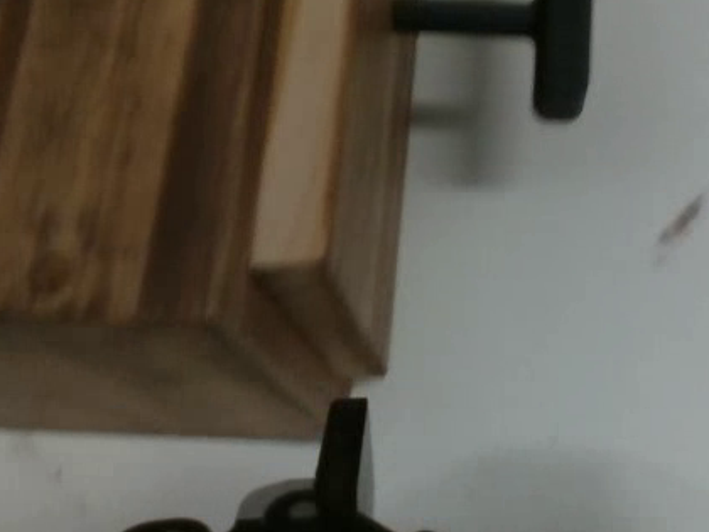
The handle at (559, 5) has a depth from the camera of 28 centimeters.
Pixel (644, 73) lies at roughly 33 centimeters from the camera.
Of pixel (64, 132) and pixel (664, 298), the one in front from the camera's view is pixel (64, 132).
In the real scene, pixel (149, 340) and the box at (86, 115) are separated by 5 centimeters, point to point.
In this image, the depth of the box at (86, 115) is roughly 20 centimeters.
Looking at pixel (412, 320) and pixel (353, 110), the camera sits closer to pixel (353, 110).
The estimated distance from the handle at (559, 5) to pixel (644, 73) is 7 centimeters.
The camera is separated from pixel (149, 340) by 20 centimeters.
